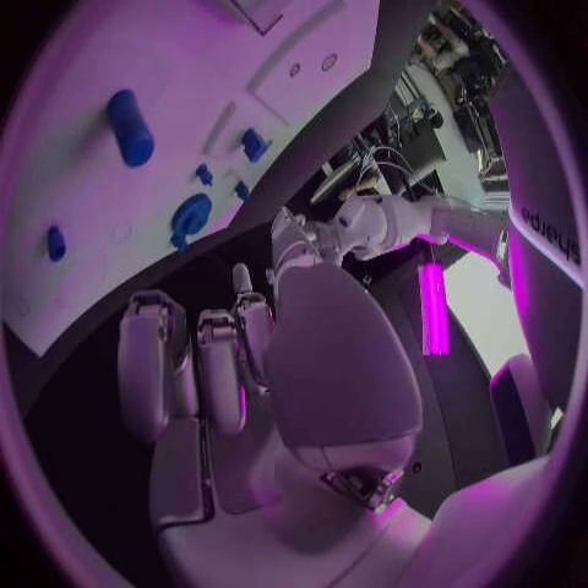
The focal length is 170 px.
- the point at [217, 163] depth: 16.2 centimeters.
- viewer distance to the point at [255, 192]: 33.8 centimeters.
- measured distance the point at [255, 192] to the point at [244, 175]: 10.7 centimeters.
